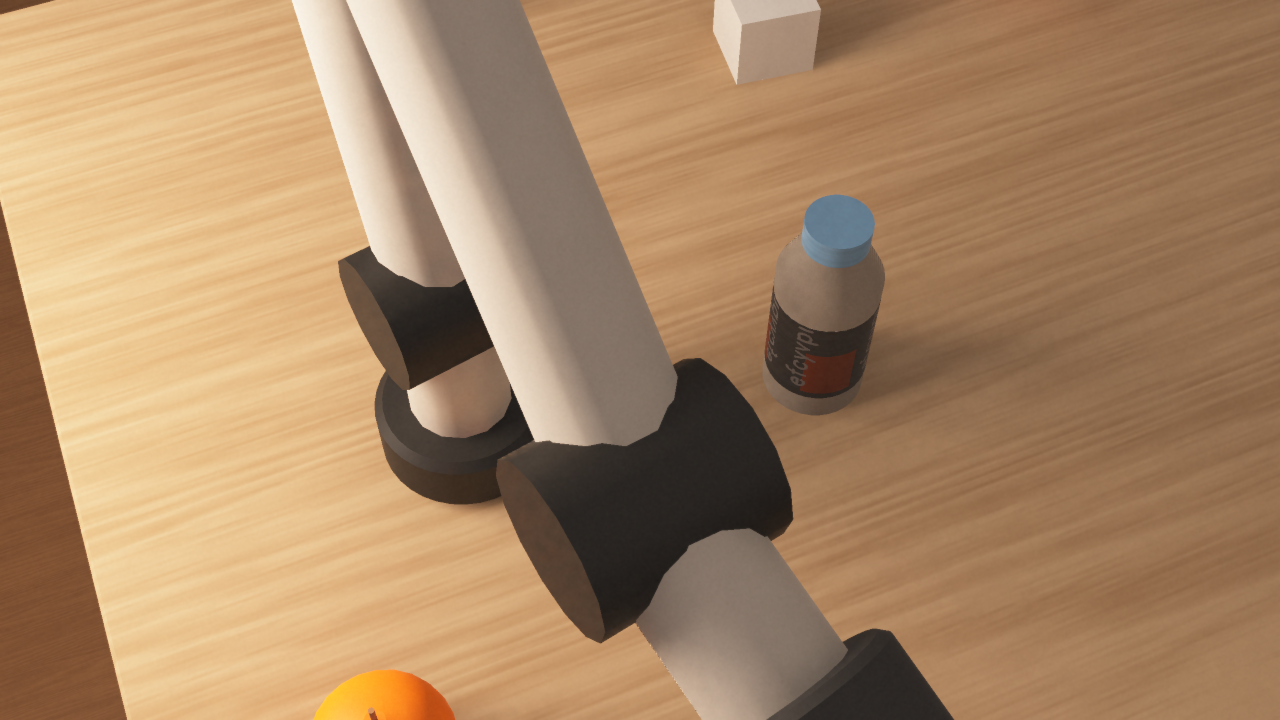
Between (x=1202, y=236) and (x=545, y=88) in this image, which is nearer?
(x=545, y=88)

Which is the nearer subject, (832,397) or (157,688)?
(157,688)

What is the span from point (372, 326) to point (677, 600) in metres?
0.24

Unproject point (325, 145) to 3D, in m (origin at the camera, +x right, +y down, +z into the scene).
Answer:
(-0.170, -0.116, 0.827)

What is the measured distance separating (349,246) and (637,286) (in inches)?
14.93

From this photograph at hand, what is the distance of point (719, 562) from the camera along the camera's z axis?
1.397 feet

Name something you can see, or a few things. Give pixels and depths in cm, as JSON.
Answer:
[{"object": "block", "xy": [766, 36], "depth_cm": 83.1}]

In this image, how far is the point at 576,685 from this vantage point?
0.65 meters

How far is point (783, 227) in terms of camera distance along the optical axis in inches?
31.39

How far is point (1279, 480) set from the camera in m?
0.71

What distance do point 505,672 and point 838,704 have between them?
27.5 centimetres

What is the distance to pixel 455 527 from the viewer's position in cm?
69.5

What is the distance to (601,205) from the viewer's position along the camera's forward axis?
0.44 meters

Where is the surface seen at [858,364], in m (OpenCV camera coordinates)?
(0.101, 0.002, 0.708)

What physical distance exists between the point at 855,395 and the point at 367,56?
0.31 metres

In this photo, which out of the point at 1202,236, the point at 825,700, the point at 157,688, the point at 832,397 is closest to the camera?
the point at 825,700

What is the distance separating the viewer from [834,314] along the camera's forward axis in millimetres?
665

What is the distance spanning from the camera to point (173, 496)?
703 millimetres
